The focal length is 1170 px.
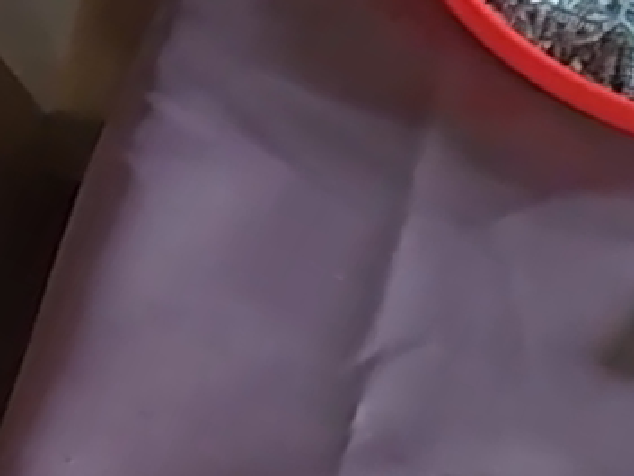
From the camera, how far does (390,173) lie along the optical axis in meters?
0.38

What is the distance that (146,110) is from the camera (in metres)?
0.39

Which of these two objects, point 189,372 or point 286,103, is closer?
point 189,372

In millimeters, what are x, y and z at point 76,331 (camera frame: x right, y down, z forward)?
(-68, 26, 347)

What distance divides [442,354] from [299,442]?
4.8 cm

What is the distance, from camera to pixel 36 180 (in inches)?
29.41

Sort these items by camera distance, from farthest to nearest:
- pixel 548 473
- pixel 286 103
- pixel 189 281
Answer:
pixel 286 103
pixel 189 281
pixel 548 473

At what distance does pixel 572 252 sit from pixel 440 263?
0.04 m

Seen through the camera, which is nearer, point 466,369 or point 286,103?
point 466,369

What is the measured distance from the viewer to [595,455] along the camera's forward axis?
32.1cm

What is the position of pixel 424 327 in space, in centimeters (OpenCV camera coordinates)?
(3.2, 2.6, 34.6)

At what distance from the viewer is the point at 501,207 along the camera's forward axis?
0.37m

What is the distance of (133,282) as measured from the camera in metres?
0.35

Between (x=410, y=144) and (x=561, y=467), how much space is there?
11.8cm

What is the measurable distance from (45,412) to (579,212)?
0.17 metres

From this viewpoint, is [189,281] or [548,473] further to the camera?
[189,281]

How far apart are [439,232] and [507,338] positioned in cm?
4.1

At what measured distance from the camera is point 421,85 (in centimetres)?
39.8

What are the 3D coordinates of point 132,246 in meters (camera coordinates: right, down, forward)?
(-0.055, 0.002, 0.360)

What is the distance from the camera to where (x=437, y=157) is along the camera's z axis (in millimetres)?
380

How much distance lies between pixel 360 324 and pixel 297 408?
0.03m

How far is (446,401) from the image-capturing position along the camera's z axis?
33.0cm

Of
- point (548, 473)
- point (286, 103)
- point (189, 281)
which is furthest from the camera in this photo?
point (286, 103)
